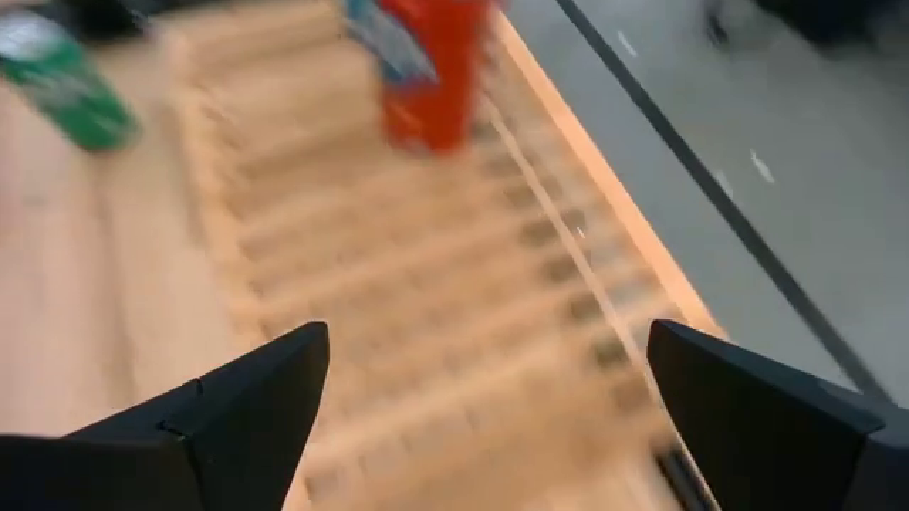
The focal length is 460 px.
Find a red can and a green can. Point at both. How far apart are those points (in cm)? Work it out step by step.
Red can: pixel (428, 33), depth ≈ 20.9 cm
Green can: pixel (46, 64), depth ≈ 39.6 cm
Gap in the image plane ≈ 34.5 cm
Depth gap = 39.6 − 20.9 = 18.7 cm
Total distance = √(gap in the image plane² + depth gap²) = √(34.5² + 18.7²) = 39.2 cm
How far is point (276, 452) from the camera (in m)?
0.082
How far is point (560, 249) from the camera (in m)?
0.284
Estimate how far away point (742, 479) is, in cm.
7.8
